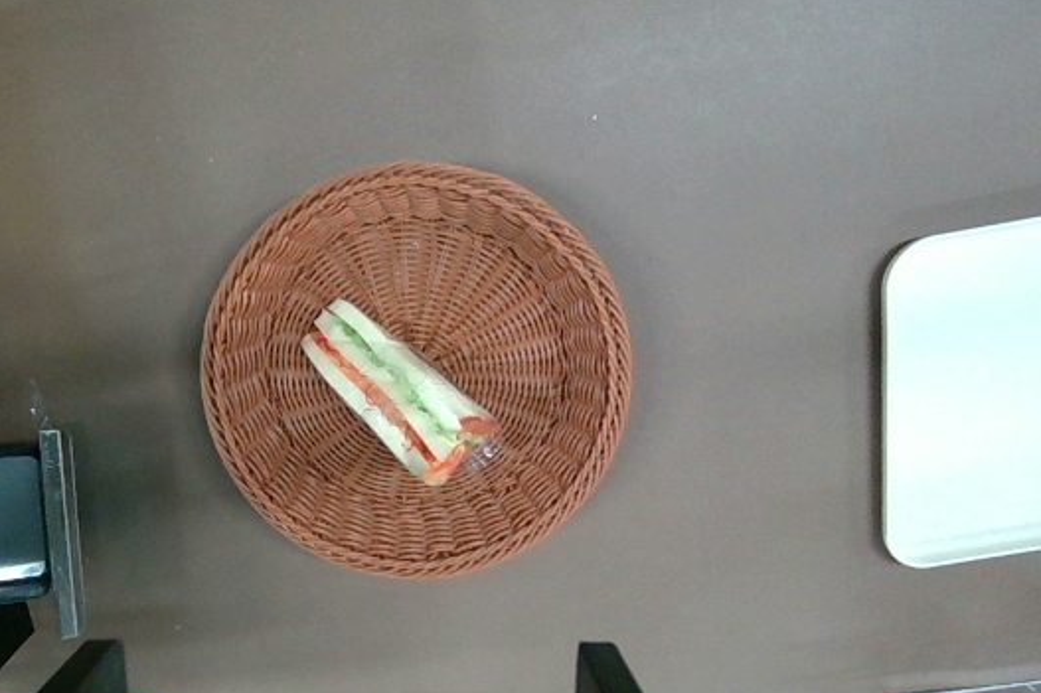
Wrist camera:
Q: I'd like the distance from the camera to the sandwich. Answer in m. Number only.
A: 0.481
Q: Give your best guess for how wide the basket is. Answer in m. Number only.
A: 0.291
